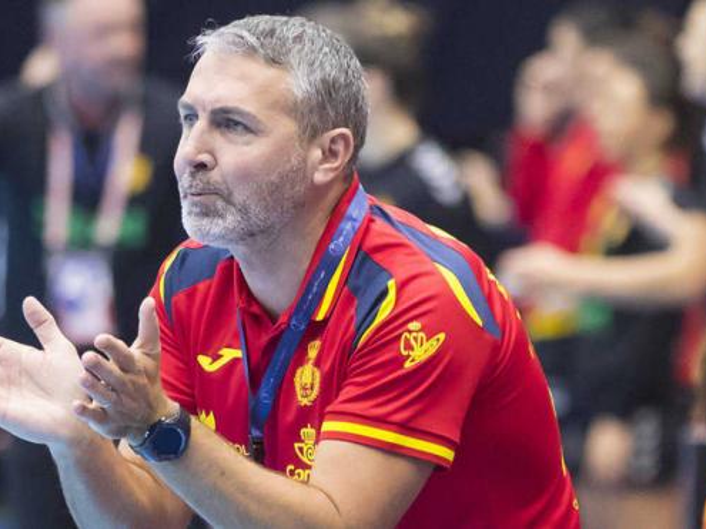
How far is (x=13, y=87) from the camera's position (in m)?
11.0

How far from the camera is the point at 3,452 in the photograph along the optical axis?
11401mm

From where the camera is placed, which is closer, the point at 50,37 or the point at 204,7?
the point at 50,37

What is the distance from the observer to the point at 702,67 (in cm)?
1090

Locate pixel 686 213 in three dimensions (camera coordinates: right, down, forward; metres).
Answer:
(1.03, -0.16, 11.15)

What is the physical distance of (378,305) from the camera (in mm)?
5899

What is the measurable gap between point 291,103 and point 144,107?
4.79 metres

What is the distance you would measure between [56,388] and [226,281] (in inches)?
25.7

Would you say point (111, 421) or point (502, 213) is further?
point (502, 213)

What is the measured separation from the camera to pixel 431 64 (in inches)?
687

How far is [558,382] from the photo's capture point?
13.0 m

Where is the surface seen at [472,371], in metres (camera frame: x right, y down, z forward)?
(0.19, 0.17, 5.87)

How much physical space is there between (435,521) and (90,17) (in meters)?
4.66

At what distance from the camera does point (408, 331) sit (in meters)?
5.81

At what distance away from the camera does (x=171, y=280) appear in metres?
6.54

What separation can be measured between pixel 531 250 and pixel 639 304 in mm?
640

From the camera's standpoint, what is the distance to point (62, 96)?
35.3 feet

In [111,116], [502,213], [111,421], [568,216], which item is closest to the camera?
[111,421]

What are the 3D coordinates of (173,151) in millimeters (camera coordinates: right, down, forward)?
(-535, -335, 10752)

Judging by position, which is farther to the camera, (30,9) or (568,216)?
(30,9)

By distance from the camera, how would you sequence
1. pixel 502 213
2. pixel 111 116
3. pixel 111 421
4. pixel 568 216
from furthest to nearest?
pixel 502 213
pixel 568 216
pixel 111 116
pixel 111 421

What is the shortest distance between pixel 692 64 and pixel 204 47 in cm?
501

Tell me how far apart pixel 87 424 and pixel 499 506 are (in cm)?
83
